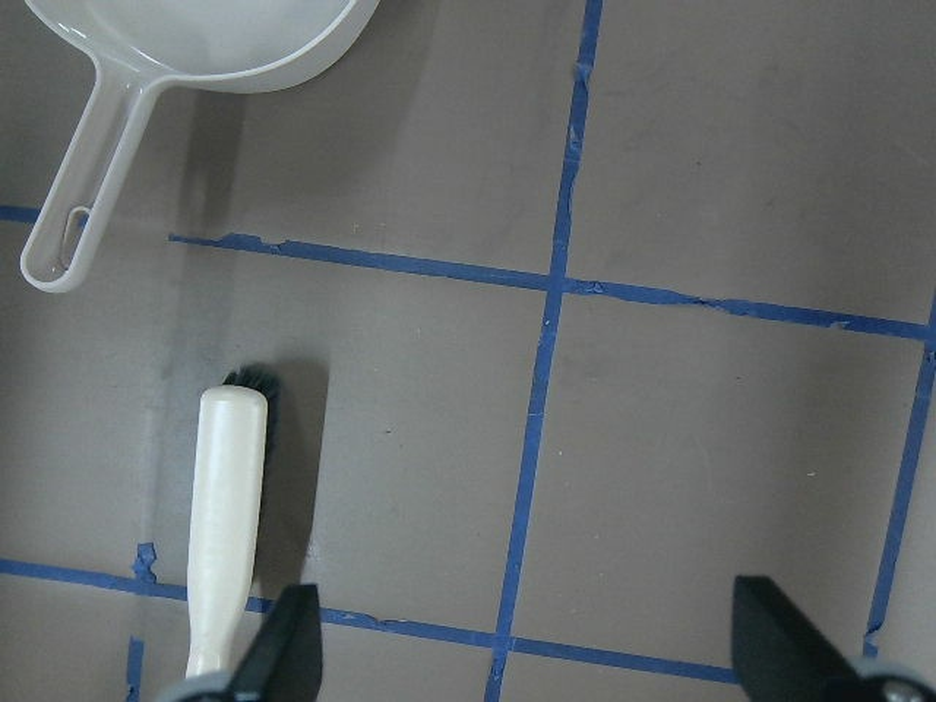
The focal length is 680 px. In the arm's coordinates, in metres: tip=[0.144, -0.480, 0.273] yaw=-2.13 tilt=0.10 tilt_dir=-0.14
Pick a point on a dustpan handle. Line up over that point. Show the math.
Dustpan handle: pixel (63, 242)
Where the gripper would land: (508, 430)
Offset right in the image: about -0.237 m
Offset up in the image: about 0.116 m
Image right, in the arm's axes = (cos(yaw), sin(yaw)) = (cos(-2.13), sin(-2.13)) = (-0.531, -0.848)
Image up, in the arm's axes = (-sin(yaw), cos(yaw)) = (0.848, -0.531)
Move = offset right * image right + offset up * image up = -0.237 * (-0.531, -0.848) + 0.116 * (0.848, -0.531) = (0.224, 0.139) m
Target = tip + move = (0.144, -0.480) + (0.224, 0.139) = (0.368, -0.341) m
Distance to move = sqrt(0.224^2 + 0.139^2) = 0.264 m
Lined up already (within 0.02 m)? 0.264 >= 0.02, so no
